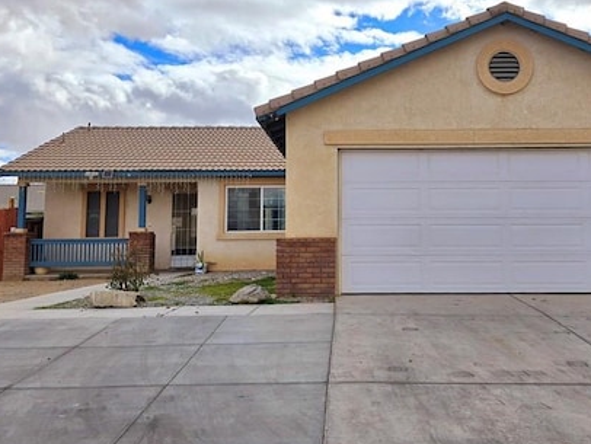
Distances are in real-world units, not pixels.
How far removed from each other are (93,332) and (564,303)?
22.4ft

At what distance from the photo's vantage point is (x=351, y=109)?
9354 mm

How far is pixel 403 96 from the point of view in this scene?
9.27 m

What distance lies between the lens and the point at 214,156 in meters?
17.7

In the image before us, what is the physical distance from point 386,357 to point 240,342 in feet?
5.98

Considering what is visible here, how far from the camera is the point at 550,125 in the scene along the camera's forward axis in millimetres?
8905

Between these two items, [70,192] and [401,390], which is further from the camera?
[70,192]

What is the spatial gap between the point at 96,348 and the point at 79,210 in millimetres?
12042

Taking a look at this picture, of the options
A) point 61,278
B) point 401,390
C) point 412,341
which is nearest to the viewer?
point 401,390

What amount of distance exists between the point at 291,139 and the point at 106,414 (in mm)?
5639

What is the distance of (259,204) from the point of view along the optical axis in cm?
1703

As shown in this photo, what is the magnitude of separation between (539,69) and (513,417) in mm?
6722

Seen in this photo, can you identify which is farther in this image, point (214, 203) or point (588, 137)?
point (214, 203)

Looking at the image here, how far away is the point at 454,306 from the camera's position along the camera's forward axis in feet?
27.2

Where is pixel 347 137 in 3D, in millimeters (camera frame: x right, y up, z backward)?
(886, 1444, -9282)

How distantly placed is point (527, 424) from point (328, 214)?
5530 millimetres

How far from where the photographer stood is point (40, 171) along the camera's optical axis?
16.9 m

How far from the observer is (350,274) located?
9407 mm

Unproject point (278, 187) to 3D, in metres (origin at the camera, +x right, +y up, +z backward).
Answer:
(-0.48, 1.08, -16.88)

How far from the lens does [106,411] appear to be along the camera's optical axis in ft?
16.3

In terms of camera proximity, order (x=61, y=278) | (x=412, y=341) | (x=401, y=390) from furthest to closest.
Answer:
(x=61, y=278) > (x=412, y=341) > (x=401, y=390)

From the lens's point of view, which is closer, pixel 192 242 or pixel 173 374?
pixel 173 374

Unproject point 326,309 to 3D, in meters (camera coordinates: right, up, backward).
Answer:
(0.49, -1.31, -8.44)
